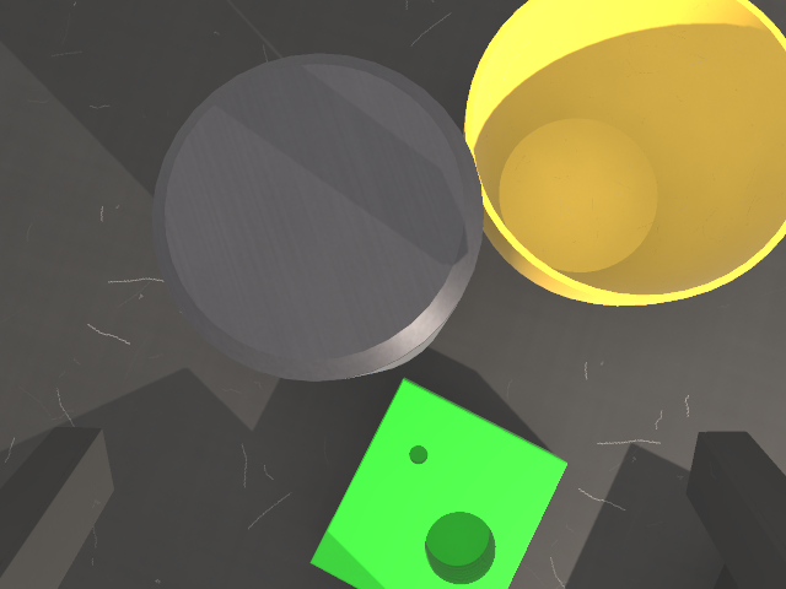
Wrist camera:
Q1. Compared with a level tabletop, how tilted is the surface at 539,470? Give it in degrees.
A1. 0

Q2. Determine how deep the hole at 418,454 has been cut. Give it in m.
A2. 0.005

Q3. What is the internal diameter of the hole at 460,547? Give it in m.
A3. 0.023

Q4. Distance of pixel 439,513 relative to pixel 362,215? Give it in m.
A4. 0.126

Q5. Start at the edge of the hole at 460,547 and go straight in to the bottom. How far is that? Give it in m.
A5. 0.021

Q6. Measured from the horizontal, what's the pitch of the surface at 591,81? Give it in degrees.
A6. 70

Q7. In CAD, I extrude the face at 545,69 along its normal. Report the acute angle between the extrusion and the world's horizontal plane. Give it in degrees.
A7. 15

